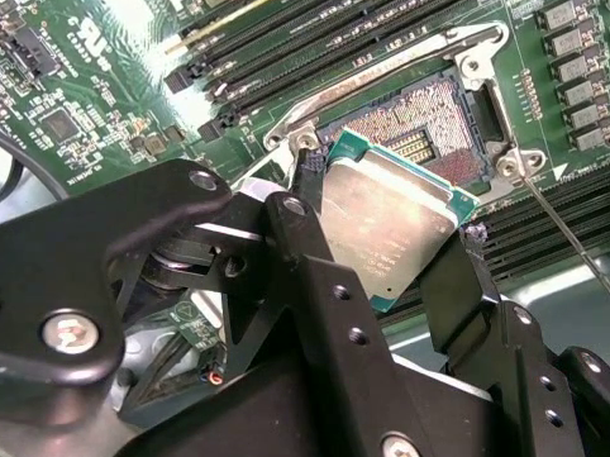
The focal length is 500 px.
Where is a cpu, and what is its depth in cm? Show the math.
Position in the image: (387, 223)
Edge pixels: (325, 162), (432, 259)
Apparent size = sqrt((432 - 325)^2 + (259 - 162)^2) = 144 px
True size ≈ 4.4 cm
Distance from the camera = focal length * true size / apparent size = 500 * 4.4 / 144 = 15.3 cm
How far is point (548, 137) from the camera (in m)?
0.21
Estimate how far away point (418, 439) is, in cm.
6.8
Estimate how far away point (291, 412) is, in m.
0.07
